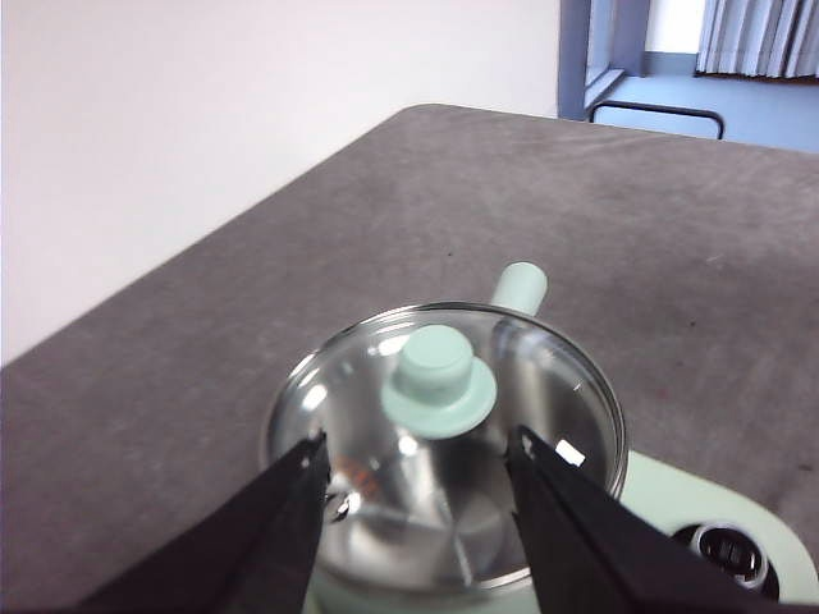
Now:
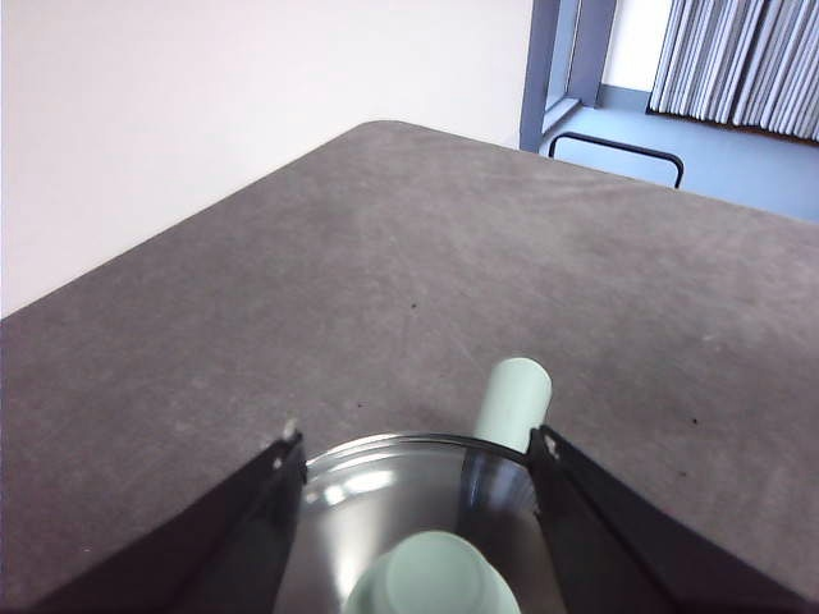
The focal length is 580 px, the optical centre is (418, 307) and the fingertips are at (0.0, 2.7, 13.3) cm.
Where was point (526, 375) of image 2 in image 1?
[526, 273]
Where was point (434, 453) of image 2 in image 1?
[451, 317]
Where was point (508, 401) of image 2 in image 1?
[511, 291]
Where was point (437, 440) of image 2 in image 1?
[453, 311]
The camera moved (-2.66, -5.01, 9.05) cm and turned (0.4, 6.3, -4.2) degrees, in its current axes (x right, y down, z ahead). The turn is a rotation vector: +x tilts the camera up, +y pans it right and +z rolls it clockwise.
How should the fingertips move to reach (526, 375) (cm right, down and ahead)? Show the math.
Match in image 1: (526, 273)
Lens distortion: small
Corrected for the turn = (526, 273) rotated by (-0.4, -6.3, 4.2) degrees = (463, 283)
Shift in y = 283 − 375 = -92 px
Pixels from centre = 283 − 307 = -24 px
Depth = (focal length × move down − pixels from centre × move ahead) ÷ shift = (580 × (-5.01) − (-24) × 9.05) ÷ (-92) = (-2905.8 − (-217.2)) ÷ (-92) = -2688.6 ÷ (-92) = 29.2 cm
Right of the camera = (x − centre x) × depth ÷ focal length = (526 − 418) × 29.2 ÷ 580 = 5.4 cm
Down from the camera = (y − centre y) × depth ÷ focal length = (375 − 307) × 29.2 ÷ 580 = 3.4 cm
From the fingertips = (right, down, depth) − fingertips = (5.4, 3.4, 29.2) − (0.0, 2.7, 13.3) = (5.4, 0.7, 15.9) cm
Between the fingers? no
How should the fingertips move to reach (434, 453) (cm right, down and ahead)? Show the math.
Match in image 1: (451, 317)
Lens distortion: small
Corrected for the turn = (451, 317) rotated by (-0.4, -6.3, 4.2) degrees = (386, 321)
Shift in y = 321 − 453 = -132 px
Pixels from centre = 321 − 307 = 14 px
Depth = (focal length × move down − pixels from centre × move ahead) ÷ shift = (580 × (-5.01) − 14 × 9.05) ÷ (-132) = (-2905.8 − 126.7) ÷ (-132) = -3032.5 ÷ (-132) = 23.0 cm
Right of the camera = (x − centre x) × depth ÷ focal length = (434 − 418) × 23.0 ÷ 580 = 0.6 cm
Down from the camera = (y − centre y) × depth ÷ focal length = (453 − 307) × 23.0 ÷ 580 = 5.8 cm
From the fingertips = (right, down, depth) − fingertips = (0.6, 5.8, 23.0) − (0.0, 2.7, 13.3) = (0.6, 3.1, 9.7) cm
Between the fingers? no
